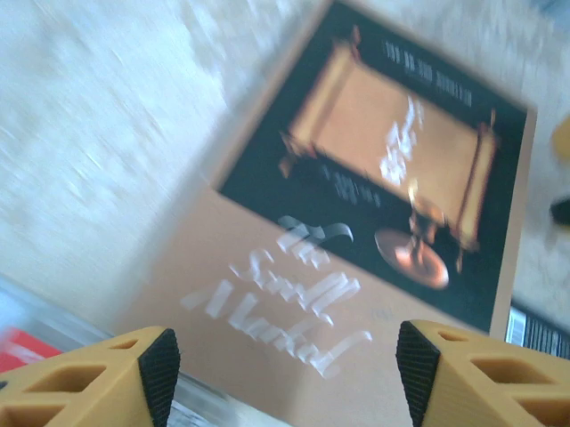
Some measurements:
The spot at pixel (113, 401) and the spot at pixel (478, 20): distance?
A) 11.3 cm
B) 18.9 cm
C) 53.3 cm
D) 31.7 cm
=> D) 31.7 cm
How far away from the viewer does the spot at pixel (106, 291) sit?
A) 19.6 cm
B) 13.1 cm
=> B) 13.1 cm
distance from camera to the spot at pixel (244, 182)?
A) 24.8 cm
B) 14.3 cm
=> B) 14.3 cm
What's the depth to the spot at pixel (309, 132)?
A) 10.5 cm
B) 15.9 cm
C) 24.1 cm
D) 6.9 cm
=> B) 15.9 cm
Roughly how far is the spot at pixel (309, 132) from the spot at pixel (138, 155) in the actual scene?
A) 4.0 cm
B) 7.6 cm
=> B) 7.6 cm
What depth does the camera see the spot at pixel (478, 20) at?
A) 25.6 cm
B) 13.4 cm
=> A) 25.6 cm
